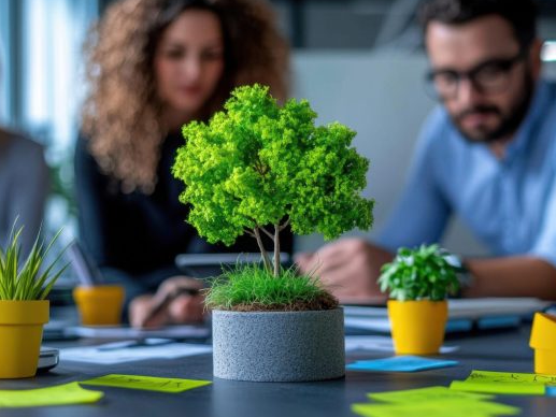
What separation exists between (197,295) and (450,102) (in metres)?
1.16

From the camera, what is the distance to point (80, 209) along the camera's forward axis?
2629 millimetres

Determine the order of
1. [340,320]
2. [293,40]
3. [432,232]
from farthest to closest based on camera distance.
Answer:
[293,40]
[432,232]
[340,320]

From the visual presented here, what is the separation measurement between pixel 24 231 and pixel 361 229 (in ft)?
6.33

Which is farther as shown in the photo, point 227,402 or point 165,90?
point 165,90

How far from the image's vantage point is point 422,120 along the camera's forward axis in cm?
338

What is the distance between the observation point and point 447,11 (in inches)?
99.4

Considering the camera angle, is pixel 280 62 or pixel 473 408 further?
pixel 280 62

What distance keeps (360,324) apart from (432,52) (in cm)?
134

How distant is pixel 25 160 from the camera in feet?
9.19

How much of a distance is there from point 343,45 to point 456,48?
657cm

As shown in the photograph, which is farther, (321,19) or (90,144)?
(321,19)

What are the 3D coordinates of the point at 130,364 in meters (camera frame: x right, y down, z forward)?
(-0.20, 0.21, 1.12)

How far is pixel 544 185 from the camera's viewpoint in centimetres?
256

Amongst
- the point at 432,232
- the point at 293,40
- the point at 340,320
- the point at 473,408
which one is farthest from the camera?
the point at 293,40

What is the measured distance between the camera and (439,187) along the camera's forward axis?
300 centimetres

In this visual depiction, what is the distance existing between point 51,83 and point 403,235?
3305 mm

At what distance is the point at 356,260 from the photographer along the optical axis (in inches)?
71.8

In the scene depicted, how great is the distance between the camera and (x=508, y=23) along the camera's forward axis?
8.37 feet

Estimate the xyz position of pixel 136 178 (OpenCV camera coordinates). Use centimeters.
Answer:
(-42, -9, 251)

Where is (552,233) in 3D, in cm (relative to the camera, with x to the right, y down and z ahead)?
(74, 7, 231)

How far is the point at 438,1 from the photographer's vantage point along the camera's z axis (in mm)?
2579

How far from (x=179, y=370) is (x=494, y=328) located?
0.76 meters
